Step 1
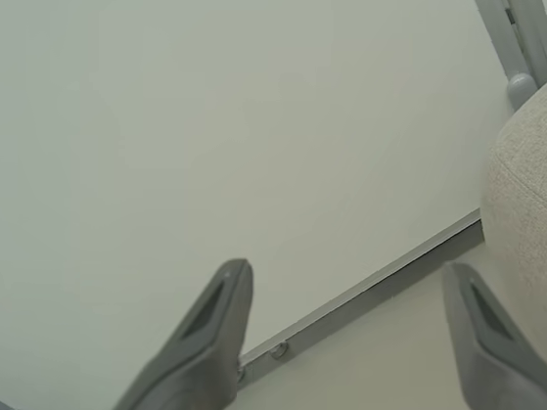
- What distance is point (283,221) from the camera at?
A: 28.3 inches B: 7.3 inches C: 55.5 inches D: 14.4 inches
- A
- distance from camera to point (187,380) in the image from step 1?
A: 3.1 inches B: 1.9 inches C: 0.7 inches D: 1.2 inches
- A
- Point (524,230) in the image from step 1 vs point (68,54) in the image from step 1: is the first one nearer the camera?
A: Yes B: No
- A
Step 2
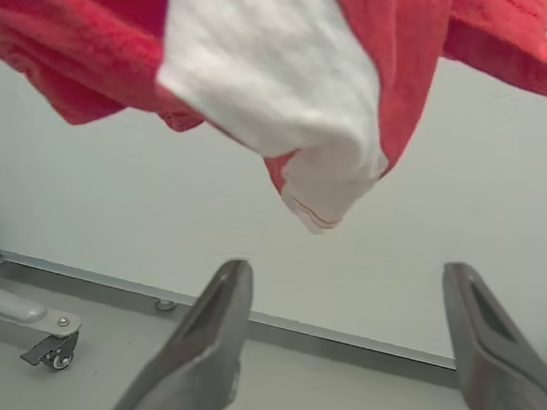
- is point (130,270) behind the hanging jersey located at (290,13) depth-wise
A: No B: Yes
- B
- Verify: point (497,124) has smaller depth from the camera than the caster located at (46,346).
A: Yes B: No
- A
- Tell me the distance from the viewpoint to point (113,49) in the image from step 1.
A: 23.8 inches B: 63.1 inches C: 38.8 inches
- A
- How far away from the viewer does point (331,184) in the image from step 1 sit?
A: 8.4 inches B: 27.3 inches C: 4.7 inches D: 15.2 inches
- B
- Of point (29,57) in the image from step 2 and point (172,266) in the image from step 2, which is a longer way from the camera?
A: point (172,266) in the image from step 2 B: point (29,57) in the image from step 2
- A
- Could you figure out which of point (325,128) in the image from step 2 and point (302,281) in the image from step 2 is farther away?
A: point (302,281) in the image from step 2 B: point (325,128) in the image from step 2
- A
